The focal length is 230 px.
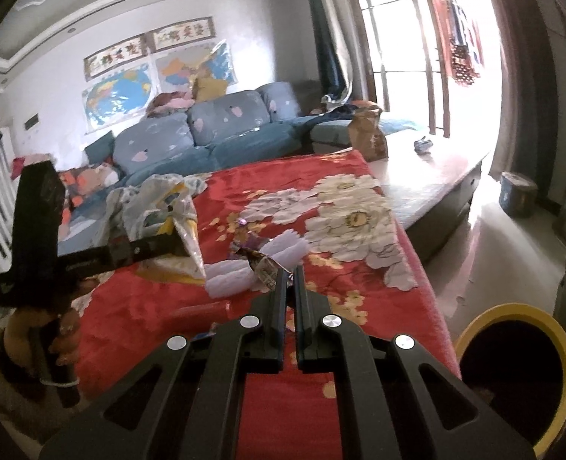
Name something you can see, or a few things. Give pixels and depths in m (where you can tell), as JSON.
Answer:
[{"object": "yellow-rimmed bin", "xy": [513, 370]}, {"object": "crumpled dark wrapper", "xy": [262, 267], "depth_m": 0.157}]

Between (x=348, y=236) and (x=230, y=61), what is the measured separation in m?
3.137

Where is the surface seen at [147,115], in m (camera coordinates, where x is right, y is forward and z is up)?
(-1.667, 2.224, 1.378)

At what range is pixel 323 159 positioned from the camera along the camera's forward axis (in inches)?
25.88

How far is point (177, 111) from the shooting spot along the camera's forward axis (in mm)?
2236

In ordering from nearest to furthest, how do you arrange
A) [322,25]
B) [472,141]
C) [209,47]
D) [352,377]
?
[352,377], [472,141], [322,25], [209,47]

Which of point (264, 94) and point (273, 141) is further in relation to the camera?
point (264, 94)

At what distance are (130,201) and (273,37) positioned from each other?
10.870 feet

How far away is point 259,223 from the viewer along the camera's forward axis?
16.78 inches

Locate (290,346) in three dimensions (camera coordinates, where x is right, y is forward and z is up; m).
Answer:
(0.007, 0.219, -0.121)

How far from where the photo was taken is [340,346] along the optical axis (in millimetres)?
67

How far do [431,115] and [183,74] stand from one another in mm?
2903

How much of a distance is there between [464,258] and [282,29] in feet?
11.705

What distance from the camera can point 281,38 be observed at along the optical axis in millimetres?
2519

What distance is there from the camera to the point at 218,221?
0.437 meters

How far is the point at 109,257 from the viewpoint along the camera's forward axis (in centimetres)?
13.1

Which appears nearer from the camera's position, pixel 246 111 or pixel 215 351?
pixel 215 351

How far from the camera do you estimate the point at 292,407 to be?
160 mm
